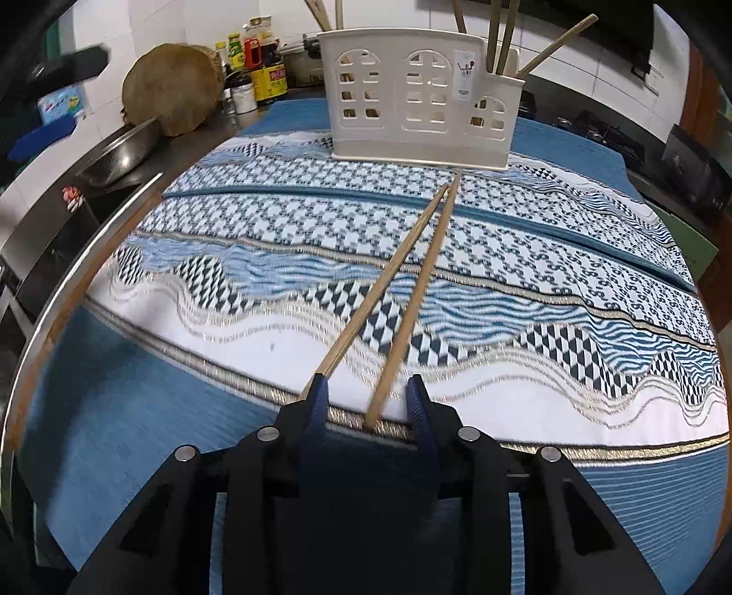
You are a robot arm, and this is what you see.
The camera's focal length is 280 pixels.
Q1. What's the range from the camera to the patterned cloth near 572,293 in m?
A1. 0.151

Q2. Compare the depth of pixel 556,361 and pixel 487,110; which is closer to the camera?
A2. pixel 556,361

Q3. Check whether the distance from the camera to the white holder near 417,92 is below 0.1 m.
A3. No

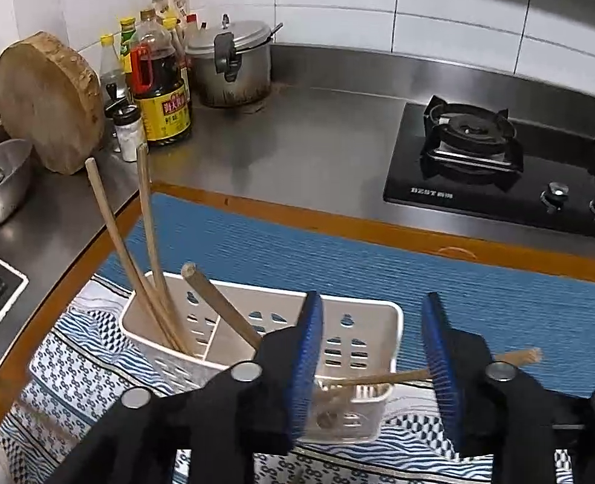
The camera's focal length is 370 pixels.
Q4. What's the range from the camera to the caddy near 363,330 in m?
A4. 0.263

Q5. Compare the depth of the gas hob near 539,172 and the blue mat near 490,282; which is closer to the camera?
A5. blue mat

Q6. Check whether the distance from the camera to pixel 517,45 is below 0.28 m.
A6. No

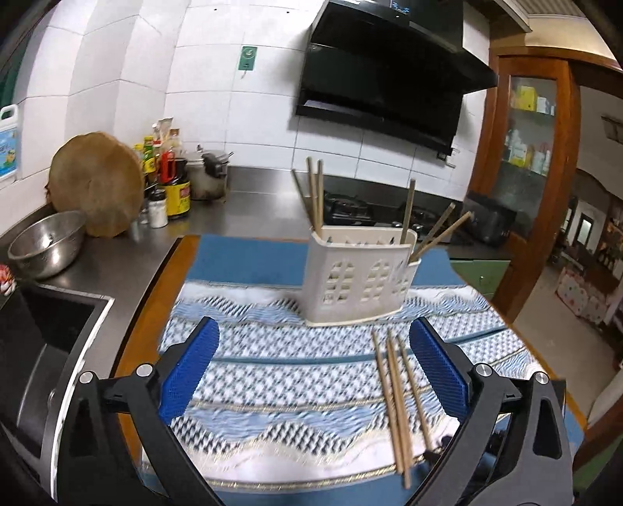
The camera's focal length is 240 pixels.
Q7. What's the range from the camera to pixel 386,287 in m?
A7. 0.369

Q8. Compare the depth of the patterned cloth near 273,350 and pixel 228,95; which is closer to the camera?
A8. patterned cloth near 273,350

Q9. Check whether the distance from the camera to the white utensil holder near 358,273 is below 0.2 m.
A9. No

